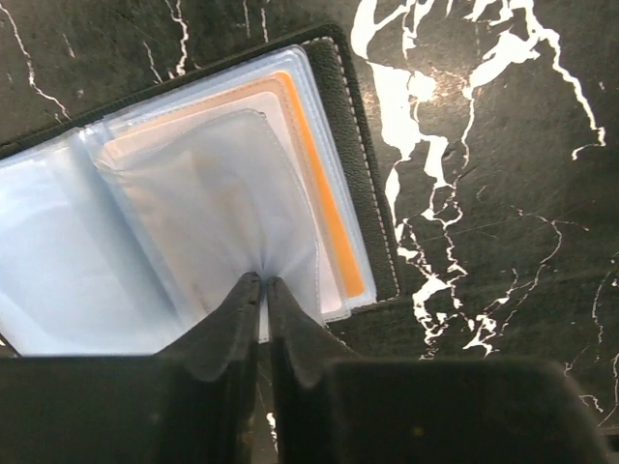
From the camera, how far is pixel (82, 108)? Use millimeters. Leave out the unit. 120
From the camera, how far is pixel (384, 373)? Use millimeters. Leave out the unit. 34
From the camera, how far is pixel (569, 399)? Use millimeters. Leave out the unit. 34
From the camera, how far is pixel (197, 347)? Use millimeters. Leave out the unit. 82
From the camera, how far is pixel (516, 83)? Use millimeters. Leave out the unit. 130
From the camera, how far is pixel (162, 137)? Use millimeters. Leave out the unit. 123
